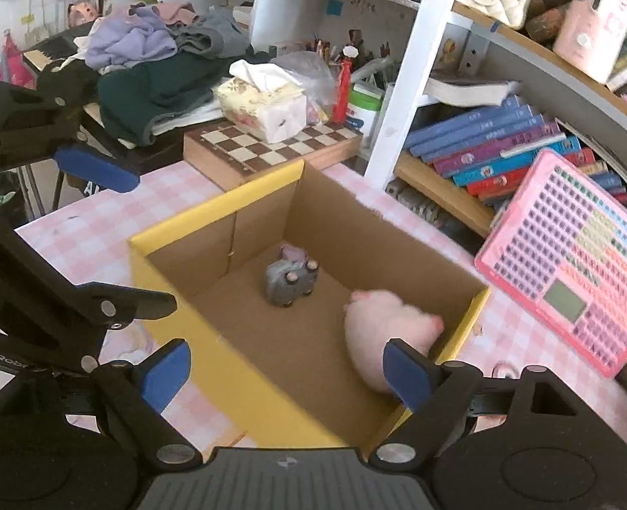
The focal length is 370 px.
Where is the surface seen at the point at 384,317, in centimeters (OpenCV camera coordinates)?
(6.6, 5.8, 34.3)

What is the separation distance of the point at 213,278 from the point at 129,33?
0.54 metres

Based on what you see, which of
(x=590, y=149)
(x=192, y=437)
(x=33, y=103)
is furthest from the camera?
(x=590, y=149)

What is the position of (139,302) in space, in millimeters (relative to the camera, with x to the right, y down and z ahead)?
(-79, 22, 157)

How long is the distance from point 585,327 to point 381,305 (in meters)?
0.37

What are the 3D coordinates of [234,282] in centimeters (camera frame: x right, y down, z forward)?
(-8.7, 3.0, 41.1)

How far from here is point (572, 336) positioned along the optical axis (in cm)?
46.6

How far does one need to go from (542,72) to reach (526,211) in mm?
326

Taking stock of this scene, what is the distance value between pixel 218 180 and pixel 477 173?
423 mm

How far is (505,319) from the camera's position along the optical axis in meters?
0.48

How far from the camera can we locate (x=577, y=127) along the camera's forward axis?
0.55 meters

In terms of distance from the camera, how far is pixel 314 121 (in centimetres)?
62.2

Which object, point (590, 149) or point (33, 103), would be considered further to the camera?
point (590, 149)

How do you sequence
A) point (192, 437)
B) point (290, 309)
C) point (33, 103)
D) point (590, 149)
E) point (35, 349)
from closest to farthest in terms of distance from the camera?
1. point (35, 349)
2. point (33, 103)
3. point (192, 437)
4. point (290, 309)
5. point (590, 149)

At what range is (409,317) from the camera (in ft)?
1.10

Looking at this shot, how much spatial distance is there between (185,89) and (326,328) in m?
0.46

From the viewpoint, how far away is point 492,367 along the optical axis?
1.353 feet

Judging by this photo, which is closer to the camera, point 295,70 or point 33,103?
point 33,103

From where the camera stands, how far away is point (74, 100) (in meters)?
0.58

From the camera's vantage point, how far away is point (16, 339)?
0.09 meters

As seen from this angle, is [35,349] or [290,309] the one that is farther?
[290,309]

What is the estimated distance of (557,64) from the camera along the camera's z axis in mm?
374

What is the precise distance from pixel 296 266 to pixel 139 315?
9.51 inches
